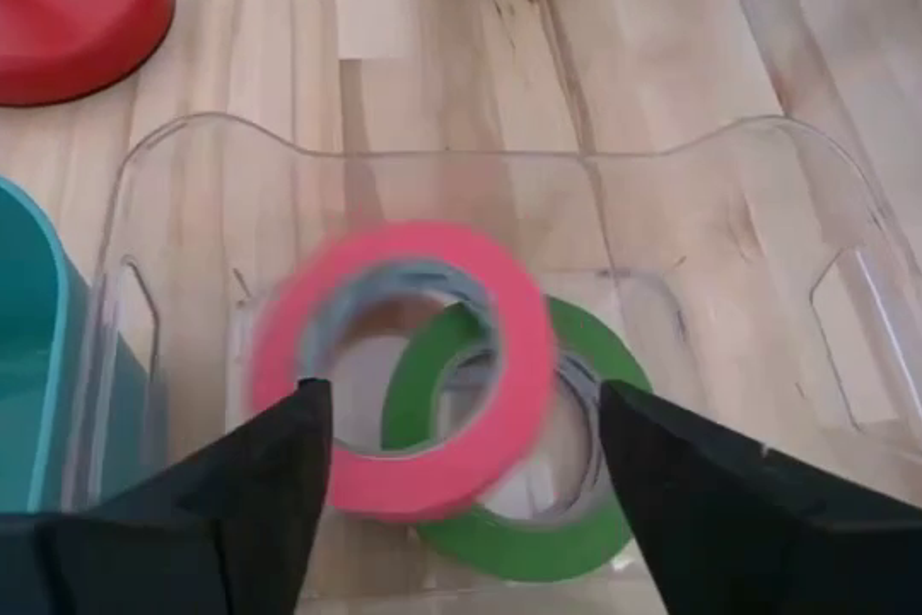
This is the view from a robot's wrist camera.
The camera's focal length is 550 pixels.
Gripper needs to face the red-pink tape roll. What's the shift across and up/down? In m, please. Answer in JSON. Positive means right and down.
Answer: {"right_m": -0.013, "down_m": 0.063}
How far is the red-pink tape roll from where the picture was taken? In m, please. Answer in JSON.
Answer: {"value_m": 0.186}
